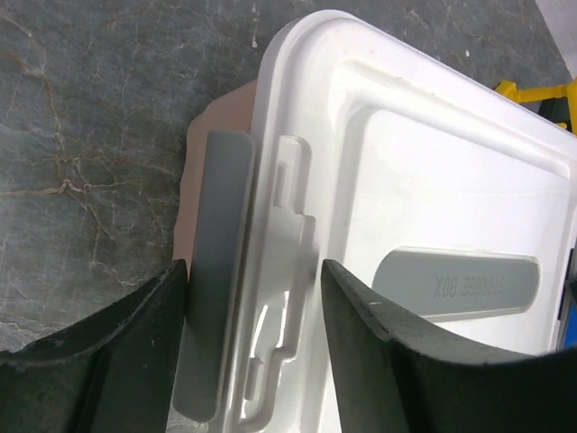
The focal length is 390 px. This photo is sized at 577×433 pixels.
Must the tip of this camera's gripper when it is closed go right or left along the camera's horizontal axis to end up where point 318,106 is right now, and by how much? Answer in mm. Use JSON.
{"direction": "right", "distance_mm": 24}

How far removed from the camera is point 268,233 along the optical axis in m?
0.133

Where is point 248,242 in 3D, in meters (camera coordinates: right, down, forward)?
(-0.014, 0.009, 0.131)

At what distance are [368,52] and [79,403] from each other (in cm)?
14.7

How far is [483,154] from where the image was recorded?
0.701 ft

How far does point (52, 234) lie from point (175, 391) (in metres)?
0.150

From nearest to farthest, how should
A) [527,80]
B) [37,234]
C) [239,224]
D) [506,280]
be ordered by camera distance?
[239,224]
[37,234]
[506,280]
[527,80]

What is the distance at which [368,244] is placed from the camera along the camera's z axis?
0.551 feet

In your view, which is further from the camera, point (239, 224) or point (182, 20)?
point (182, 20)

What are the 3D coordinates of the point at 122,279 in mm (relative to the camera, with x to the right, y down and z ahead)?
(-114, 43, 257)

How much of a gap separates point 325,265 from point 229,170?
0.152 ft

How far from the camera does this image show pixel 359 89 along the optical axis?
0.510 feet

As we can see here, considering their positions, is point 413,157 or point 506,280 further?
point 506,280

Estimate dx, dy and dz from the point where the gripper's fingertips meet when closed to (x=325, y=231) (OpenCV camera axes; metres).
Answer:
(0.027, -0.013, 0.001)

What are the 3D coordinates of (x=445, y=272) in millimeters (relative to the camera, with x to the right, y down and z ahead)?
(80, 29, 206)

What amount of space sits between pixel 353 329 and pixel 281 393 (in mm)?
60

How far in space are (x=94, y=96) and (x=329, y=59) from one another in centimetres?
16.5

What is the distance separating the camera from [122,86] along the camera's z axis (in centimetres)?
24.3

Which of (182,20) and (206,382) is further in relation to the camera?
(182,20)

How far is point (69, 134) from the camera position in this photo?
22.8cm

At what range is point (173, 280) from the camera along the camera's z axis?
0.386 feet

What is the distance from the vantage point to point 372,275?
0.567 feet

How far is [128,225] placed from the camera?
256 mm

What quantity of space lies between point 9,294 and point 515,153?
0.308 m

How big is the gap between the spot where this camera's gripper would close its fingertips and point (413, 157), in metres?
0.088

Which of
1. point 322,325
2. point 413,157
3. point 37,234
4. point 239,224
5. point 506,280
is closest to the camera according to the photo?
point 239,224

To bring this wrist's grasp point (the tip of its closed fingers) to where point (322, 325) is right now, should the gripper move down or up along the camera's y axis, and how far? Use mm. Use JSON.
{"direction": "down", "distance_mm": 23}
